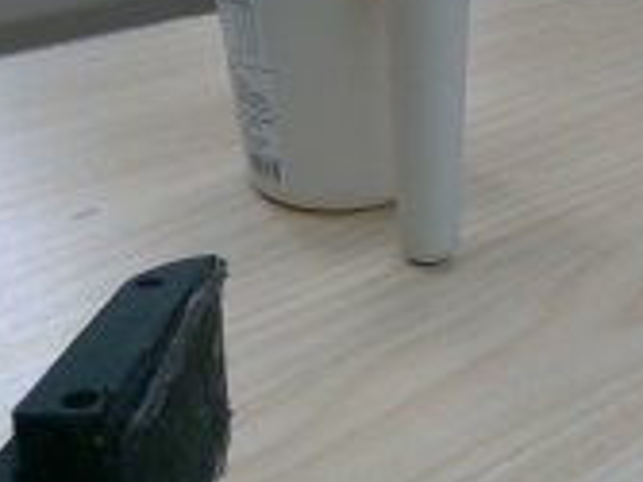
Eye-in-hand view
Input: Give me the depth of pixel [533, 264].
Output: 23.6 cm
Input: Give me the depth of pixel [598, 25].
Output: 42.5 cm
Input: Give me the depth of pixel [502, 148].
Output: 30.5 cm
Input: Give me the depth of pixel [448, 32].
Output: 20.1 cm
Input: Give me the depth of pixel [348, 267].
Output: 24.3 cm
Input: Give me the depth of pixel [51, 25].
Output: 155.3 cm
